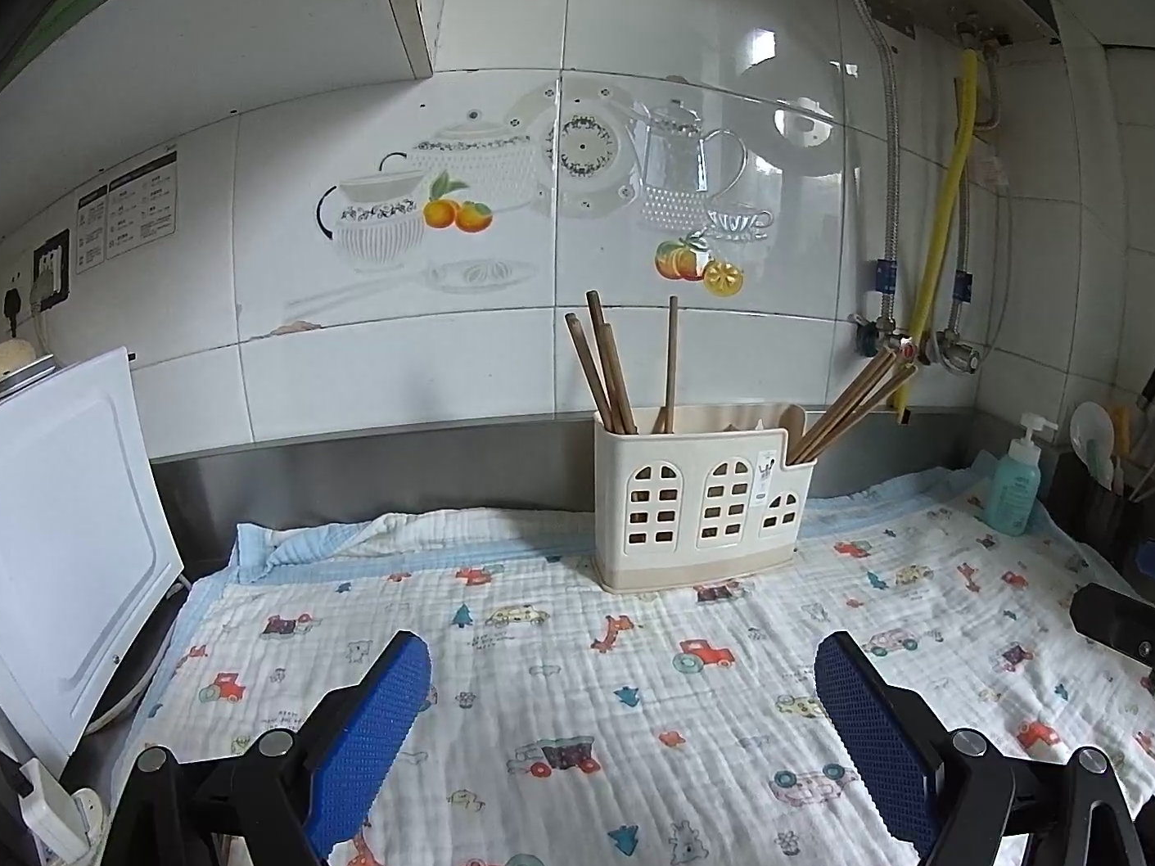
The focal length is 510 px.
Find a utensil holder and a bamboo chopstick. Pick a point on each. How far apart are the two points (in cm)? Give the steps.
Utensil holder: pixel (705, 503), depth ≈ 40.2 cm
Bamboo chopstick: pixel (573, 322), depth ≈ 31.1 cm
Difference across the image ≈ 15.3 cm
Depth difference = 40.2 - 31.1 = 9.1 cm
Distance = √(difference across the image² + depth difference²) = √(15.3² + 9.1²) = 17.8 cm
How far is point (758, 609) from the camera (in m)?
0.400
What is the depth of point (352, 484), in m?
0.453
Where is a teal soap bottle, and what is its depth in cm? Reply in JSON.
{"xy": [1014, 489], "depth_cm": 50.3}
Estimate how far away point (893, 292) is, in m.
0.499
